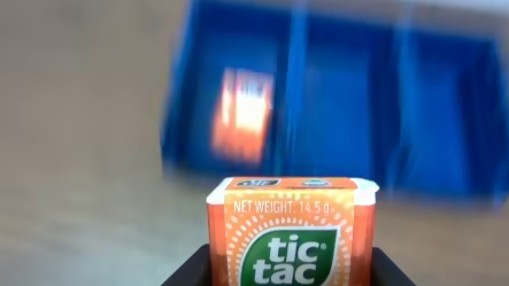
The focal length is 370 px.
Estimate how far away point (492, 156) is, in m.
0.333
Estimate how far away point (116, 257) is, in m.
0.305
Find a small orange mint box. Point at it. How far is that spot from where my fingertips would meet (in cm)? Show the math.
Where the fingertips would meet: pixel (284, 270), depth: about 9.6 cm
Small orange mint box: pixel (290, 223), depth: about 7.7 cm
Forward = object depth - fingertip depth = 7.7 - 9.6 = -1.9 cm
Right of the fingertips: about 0.1 cm
Down from the fingertips: about -1.7 cm
Total distance = sqrt(forward^2 + right^2 + down^2) = sqrt((-1.9)^2 + 0.1^2 + (-1.7)^2) = 2.6 cm
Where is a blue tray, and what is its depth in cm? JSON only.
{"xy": [392, 113], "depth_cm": 32.9}
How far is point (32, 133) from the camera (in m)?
0.337
